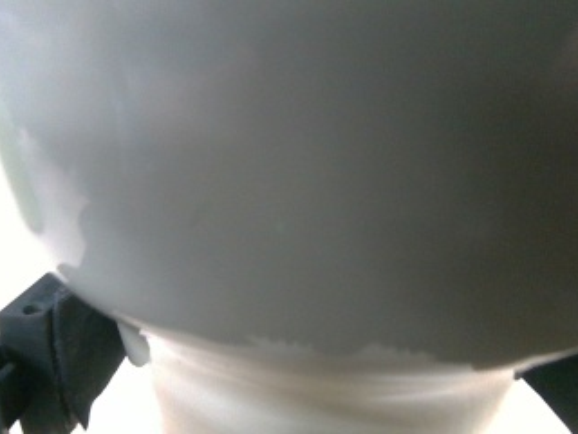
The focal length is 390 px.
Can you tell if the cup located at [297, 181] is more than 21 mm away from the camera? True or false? true
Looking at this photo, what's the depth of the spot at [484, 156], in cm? around 4.5 cm
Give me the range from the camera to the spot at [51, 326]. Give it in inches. around 2.6 in
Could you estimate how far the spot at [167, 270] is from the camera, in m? around 0.055 m
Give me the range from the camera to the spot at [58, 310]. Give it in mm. around 67 mm
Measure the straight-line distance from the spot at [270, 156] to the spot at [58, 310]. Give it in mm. around 49 mm
